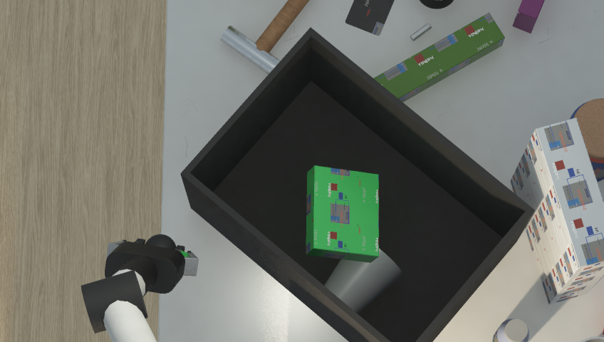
Operator: Say the depth of the cup at pixel column 362, row 280. In m, please.
Robot: Somewhere near 2.5 meters.
Operator: From this vantage point, how far off is the box at pixel column 442, row 58, in m?
Robot: 2.6 meters.
Operator: From this vantage point, how far off is pixel column 407, row 45, in m?
Robot: Maybe 2.7 meters.
Operator: What distance separates pixel column 286, row 169 from the camera, in m?
Robot: Somewhere near 2.6 meters.
Operator: What is the distance between the camera and pixel column 401, row 125, in m?
Robot: It's about 2.5 meters away.
